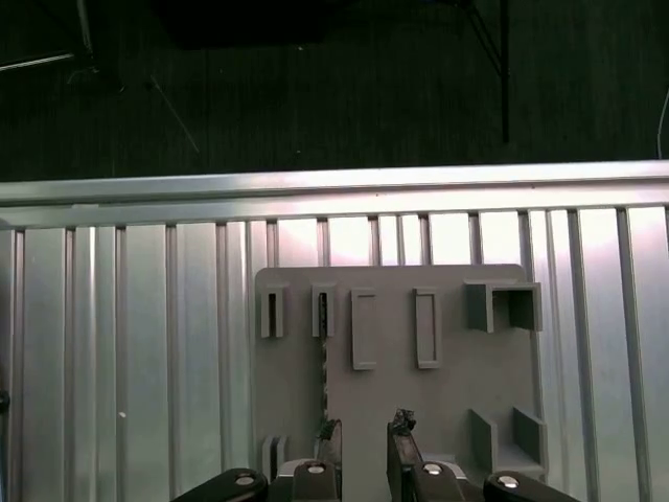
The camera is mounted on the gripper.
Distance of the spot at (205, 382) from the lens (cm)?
around 31 cm
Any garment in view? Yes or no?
no
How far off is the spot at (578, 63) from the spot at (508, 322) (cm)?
around 124 cm
